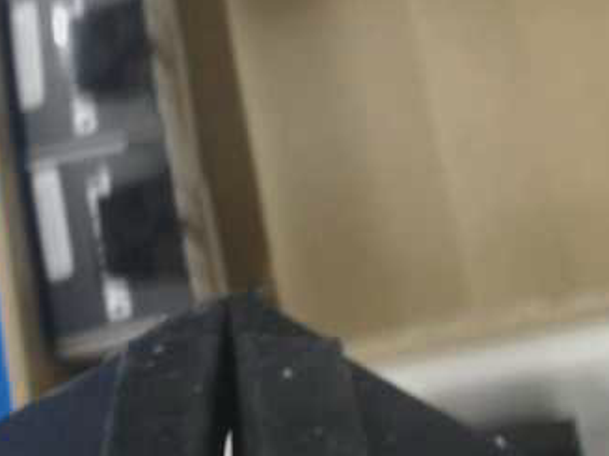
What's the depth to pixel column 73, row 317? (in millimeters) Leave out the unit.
360
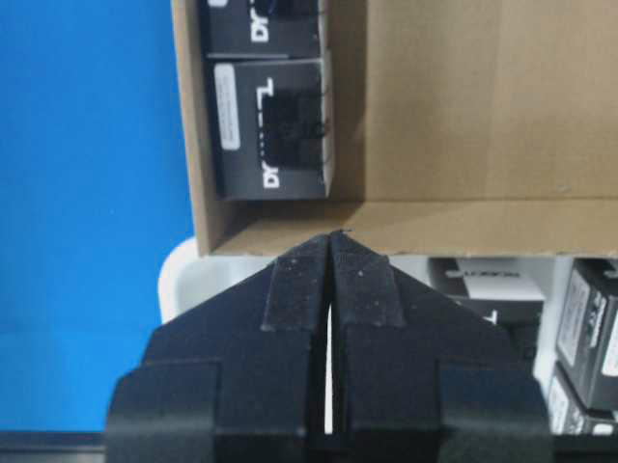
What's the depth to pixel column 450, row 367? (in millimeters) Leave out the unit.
81
